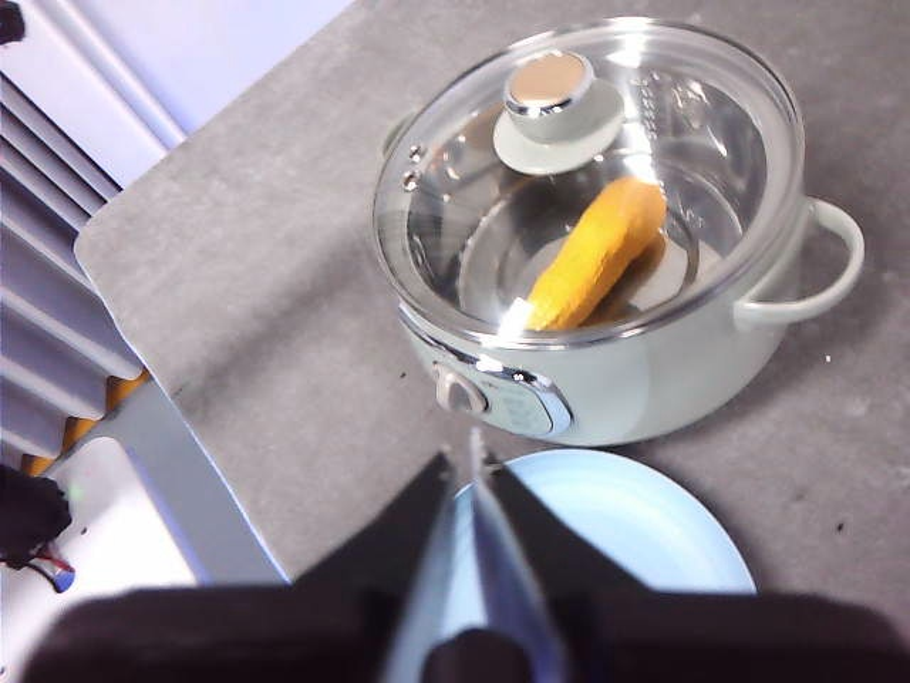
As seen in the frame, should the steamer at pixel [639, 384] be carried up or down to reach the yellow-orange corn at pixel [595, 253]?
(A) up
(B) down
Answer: (A) up
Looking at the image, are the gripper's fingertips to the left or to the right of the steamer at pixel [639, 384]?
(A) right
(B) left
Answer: (B) left
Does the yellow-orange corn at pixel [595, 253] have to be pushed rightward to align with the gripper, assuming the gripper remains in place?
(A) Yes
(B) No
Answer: (B) No
